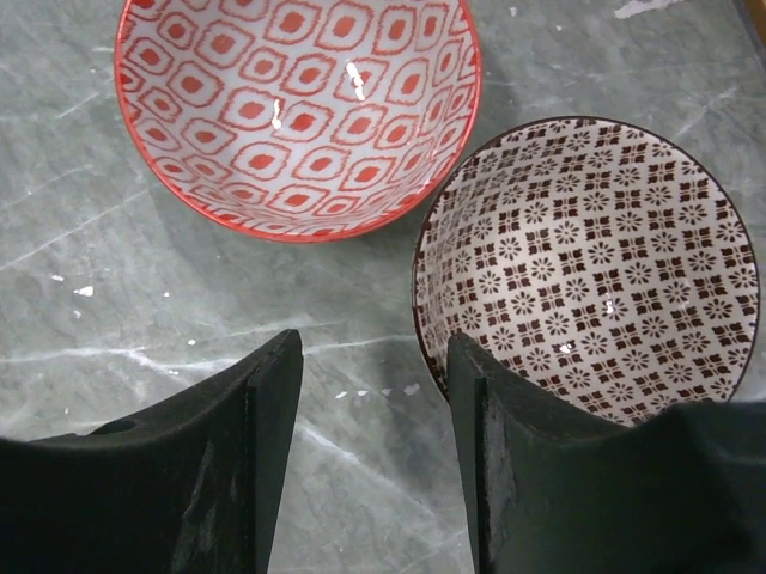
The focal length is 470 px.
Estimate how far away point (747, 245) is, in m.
0.157
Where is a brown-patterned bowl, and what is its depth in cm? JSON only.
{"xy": [583, 248], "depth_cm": 19.1}
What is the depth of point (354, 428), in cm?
20.2
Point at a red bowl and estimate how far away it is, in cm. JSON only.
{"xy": [299, 120], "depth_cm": 19.8}
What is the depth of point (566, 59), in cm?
21.8
